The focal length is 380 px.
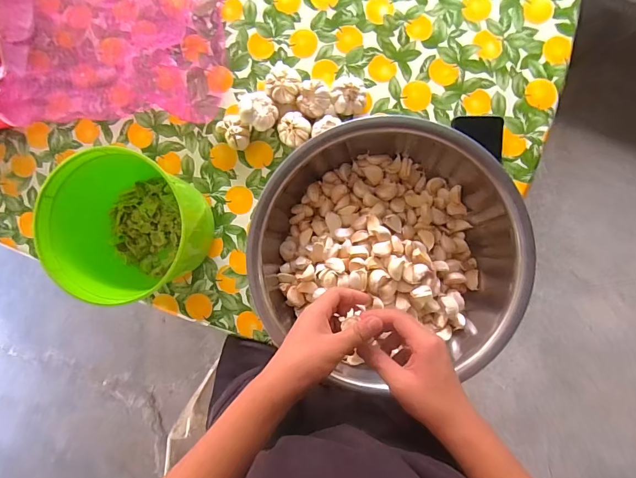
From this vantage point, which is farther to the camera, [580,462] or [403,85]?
[580,462]

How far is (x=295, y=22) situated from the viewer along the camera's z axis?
2.120ft

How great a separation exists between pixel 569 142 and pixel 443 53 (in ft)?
2.989

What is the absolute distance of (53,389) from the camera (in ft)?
4.809

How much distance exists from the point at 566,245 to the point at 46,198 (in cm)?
140.2

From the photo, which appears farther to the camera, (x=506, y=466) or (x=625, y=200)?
(x=625, y=200)

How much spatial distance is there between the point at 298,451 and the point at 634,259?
139.9cm

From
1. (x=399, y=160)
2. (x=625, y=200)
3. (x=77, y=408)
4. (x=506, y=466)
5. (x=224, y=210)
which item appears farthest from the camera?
(x=77, y=408)

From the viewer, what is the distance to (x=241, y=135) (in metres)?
0.625

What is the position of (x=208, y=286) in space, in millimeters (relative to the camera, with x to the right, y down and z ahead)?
(-191, 82, 664)

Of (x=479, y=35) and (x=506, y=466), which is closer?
(x=506, y=466)

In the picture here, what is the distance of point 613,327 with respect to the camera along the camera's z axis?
1.245 meters

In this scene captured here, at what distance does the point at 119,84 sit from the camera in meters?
0.675

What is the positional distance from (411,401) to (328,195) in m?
0.313

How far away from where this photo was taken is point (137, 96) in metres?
0.674

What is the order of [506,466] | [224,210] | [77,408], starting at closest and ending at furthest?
[506,466], [224,210], [77,408]

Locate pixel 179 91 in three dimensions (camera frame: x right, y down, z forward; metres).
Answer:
(-0.241, -0.256, 0.664)

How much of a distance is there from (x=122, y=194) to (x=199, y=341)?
0.888 metres

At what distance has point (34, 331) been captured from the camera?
144.4cm

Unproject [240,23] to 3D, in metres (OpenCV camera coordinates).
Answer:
(-0.133, -0.369, 0.654)

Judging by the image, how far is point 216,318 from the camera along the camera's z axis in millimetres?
664

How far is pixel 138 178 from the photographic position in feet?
2.072

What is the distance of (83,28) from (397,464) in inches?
32.44
